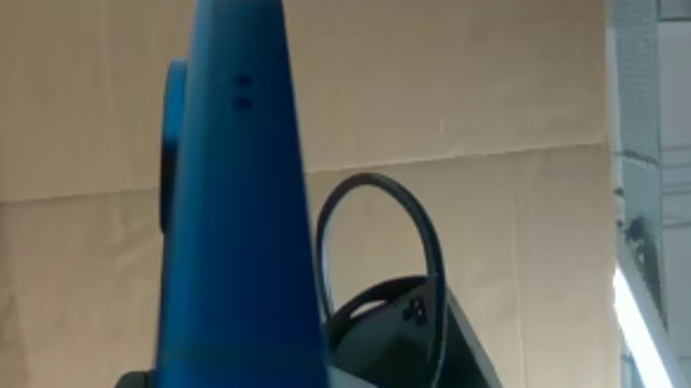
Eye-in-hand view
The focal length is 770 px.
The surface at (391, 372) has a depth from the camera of 27.3 centimeters.
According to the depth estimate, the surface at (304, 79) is 93.7 centimeters from the camera.
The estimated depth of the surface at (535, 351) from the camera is 105.1 centimeters.
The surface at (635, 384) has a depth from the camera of 361.5 centimeters.
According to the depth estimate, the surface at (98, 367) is 100.4 centimeters from the camera.
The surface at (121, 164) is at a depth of 94.4 centimeters.
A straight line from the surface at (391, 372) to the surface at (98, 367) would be 82.7 centimeters long.
